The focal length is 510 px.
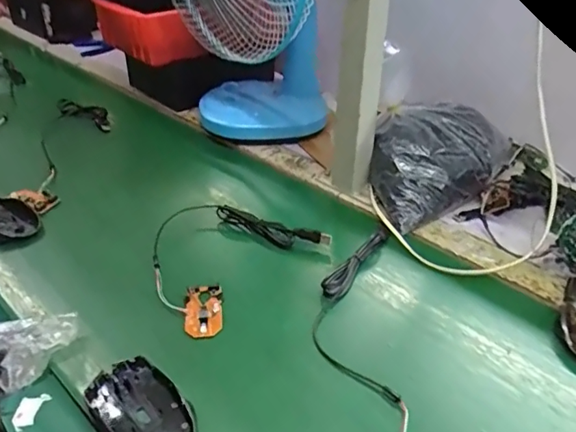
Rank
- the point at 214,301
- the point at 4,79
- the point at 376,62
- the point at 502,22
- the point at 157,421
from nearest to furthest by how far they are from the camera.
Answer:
the point at 157,421, the point at 214,301, the point at 376,62, the point at 502,22, the point at 4,79

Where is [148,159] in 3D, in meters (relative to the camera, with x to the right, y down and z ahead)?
(-0.326, -0.133, 1.203)

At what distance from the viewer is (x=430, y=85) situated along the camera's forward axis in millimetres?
961

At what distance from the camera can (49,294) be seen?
648 mm

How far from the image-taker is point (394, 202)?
2.132 feet

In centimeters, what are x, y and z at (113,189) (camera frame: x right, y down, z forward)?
(-30.8, -4.8, 90.6)

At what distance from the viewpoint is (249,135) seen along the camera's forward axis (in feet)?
2.769

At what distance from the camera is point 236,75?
1.001 metres

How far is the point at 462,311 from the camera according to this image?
1.734 ft

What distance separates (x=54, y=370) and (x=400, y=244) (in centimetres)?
39.3

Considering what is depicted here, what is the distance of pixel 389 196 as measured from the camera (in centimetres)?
65.5

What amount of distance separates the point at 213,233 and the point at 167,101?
1.574 ft

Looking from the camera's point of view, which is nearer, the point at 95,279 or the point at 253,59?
the point at 95,279

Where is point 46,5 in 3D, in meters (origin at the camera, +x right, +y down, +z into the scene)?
(-0.638, -0.555, 1.357)

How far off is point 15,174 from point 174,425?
2.181 ft

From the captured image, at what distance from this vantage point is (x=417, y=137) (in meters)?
0.678

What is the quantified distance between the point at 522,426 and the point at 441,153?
0.351 metres

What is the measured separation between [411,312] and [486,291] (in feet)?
0.326

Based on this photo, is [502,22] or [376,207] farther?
[502,22]

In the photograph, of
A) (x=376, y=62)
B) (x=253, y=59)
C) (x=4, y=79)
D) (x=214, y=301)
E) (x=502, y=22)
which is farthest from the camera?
(x=4, y=79)

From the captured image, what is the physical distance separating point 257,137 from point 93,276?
34.2 cm

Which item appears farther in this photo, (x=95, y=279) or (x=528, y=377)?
(x=95, y=279)

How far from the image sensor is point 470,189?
27.20 inches
